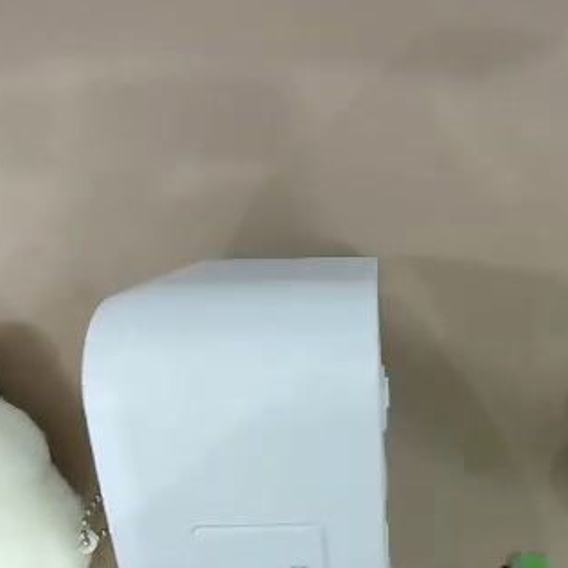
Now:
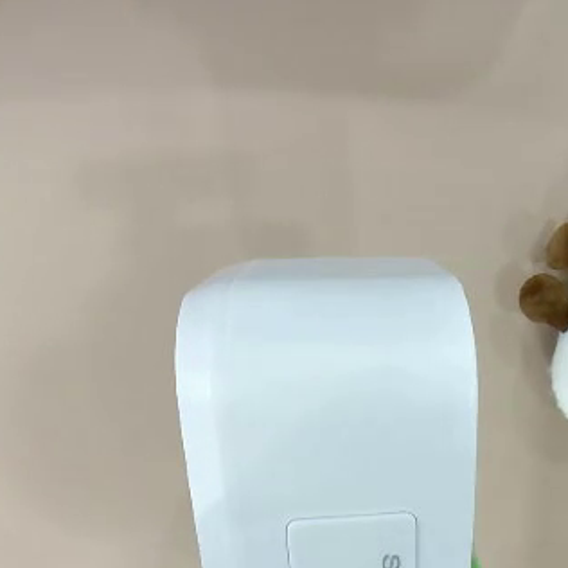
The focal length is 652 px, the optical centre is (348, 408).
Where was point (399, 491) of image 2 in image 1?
moved
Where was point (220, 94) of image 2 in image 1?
[104, 67]
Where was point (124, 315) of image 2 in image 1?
out of view
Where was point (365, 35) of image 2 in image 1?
out of view
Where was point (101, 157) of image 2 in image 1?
out of view
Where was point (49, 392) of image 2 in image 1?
out of view
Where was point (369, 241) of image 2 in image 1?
hidden
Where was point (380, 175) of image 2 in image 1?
[376, 206]
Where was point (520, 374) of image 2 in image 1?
out of view
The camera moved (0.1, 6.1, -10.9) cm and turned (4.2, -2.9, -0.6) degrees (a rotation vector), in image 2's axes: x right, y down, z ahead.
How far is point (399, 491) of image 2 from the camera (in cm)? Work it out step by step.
Match in image 1: it moved, so can't triangulate
Estimated depth ≈ 9.9 cm
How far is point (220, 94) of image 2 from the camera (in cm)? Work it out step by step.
Match in image 1: (104, 67)
Lens distortion: too large to triangulate
Estimated depth ≈ 26.5 cm
